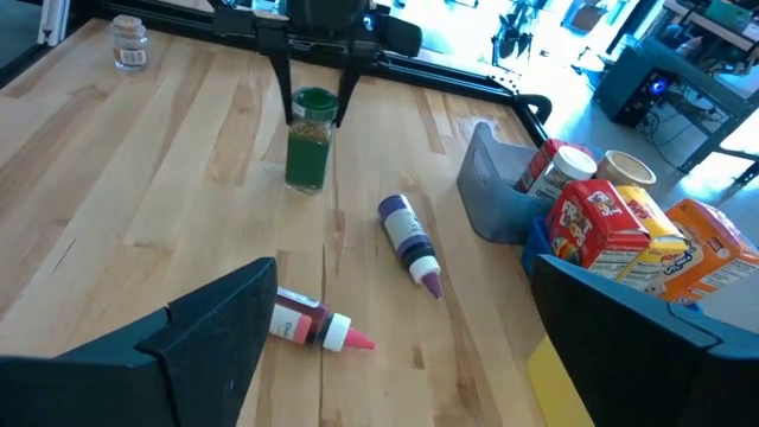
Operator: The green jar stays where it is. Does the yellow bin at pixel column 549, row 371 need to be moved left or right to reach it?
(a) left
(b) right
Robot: a
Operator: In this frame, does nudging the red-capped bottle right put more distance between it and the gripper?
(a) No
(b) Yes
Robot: a
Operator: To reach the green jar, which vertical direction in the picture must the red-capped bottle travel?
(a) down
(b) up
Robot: b
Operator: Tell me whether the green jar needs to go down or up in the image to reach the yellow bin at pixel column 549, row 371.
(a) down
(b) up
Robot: a
